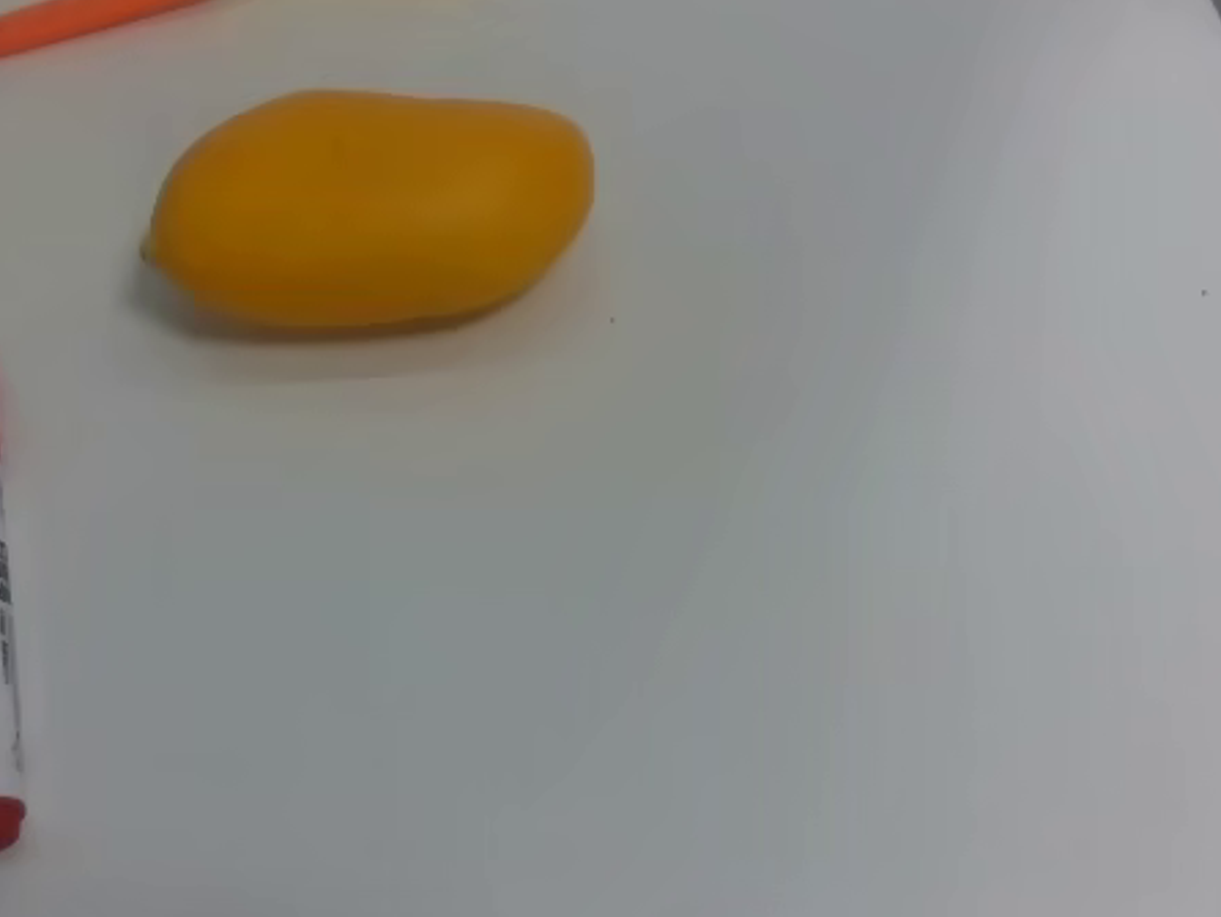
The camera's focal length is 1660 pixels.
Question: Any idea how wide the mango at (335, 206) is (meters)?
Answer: Probably around 0.064 m.

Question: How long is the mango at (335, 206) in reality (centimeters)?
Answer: I'd guess 11.8 cm.

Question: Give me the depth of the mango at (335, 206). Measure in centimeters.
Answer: I'd say 43.9 cm.

